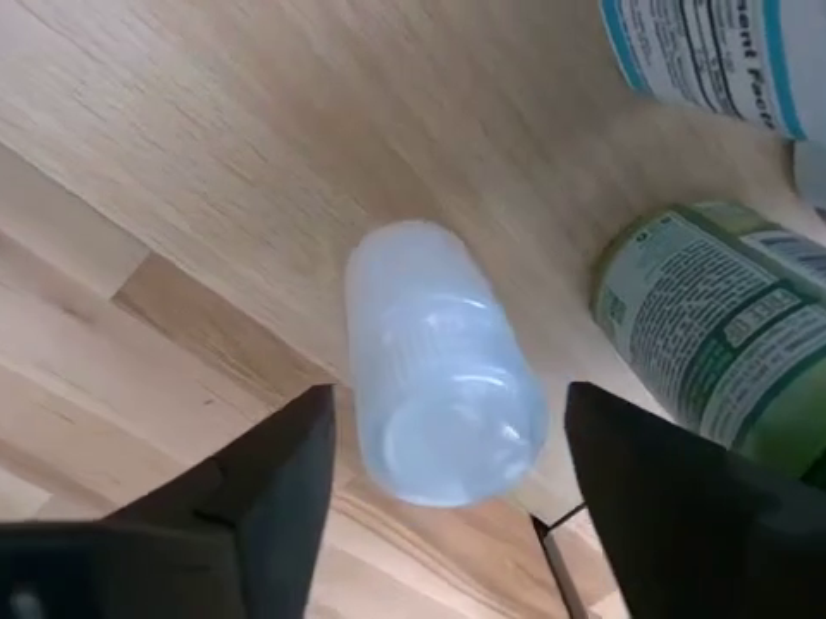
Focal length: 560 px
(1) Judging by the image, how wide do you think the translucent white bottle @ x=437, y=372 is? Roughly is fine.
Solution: 33 mm.
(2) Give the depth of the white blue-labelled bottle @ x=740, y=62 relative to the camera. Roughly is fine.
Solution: 81 mm.
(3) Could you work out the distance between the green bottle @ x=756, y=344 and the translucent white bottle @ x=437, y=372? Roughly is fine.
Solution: 58 mm.
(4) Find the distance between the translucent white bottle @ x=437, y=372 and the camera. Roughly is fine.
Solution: 93 mm.
